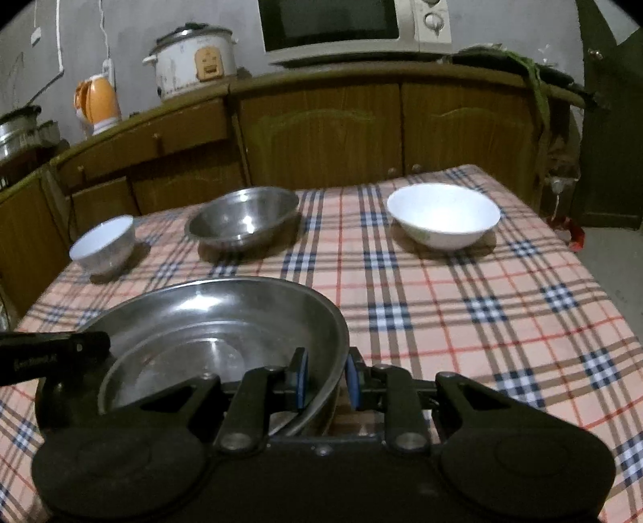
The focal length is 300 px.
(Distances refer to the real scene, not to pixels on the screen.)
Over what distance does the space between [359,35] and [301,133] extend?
0.293 metres

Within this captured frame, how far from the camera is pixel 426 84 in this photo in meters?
0.517

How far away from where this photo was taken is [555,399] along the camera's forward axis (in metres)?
0.174

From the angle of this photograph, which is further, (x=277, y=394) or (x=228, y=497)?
(x=277, y=394)

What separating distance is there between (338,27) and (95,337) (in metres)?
0.752

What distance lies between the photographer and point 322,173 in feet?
2.214

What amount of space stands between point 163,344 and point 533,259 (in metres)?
0.410

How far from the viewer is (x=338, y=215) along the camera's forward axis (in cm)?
45.6

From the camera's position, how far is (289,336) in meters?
0.193

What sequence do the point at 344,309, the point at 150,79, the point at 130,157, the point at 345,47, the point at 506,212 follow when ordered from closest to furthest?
the point at 344,309
the point at 506,212
the point at 345,47
the point at 130,157
the point at 150,79

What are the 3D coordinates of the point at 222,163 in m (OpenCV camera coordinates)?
(-0.250, -0.298, 0.682)

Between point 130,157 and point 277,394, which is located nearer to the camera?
point 277,394

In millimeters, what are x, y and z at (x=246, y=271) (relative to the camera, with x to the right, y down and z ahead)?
(-95, -14, 369)

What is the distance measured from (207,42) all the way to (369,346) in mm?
921

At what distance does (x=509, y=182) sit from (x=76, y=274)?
0.989 m

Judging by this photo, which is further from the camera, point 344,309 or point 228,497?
point 344,309

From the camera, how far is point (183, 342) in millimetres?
204

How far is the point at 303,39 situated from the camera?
0.539 metres

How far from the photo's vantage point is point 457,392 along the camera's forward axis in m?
0.074

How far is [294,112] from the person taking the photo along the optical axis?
59.2 centimetres

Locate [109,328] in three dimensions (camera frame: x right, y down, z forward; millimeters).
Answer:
(-162, 35, 184)

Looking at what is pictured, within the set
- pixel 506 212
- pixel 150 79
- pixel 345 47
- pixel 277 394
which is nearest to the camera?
pixel 277 394

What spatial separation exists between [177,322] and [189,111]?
1.973 ft
